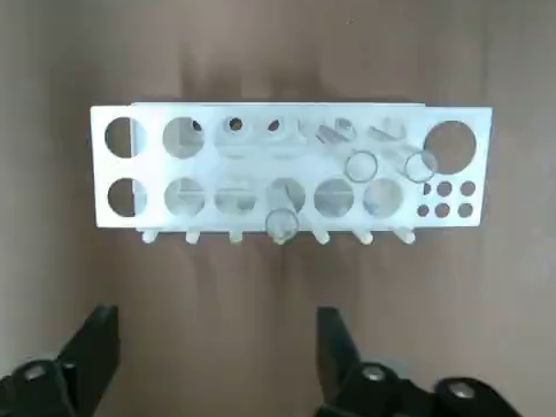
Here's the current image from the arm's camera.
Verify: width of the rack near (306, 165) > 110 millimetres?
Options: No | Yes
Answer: No
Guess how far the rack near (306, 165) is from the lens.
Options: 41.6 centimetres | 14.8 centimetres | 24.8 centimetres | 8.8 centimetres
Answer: 24.8 centimetres
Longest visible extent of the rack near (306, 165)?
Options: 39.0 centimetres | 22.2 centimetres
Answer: 22.2 centimetres
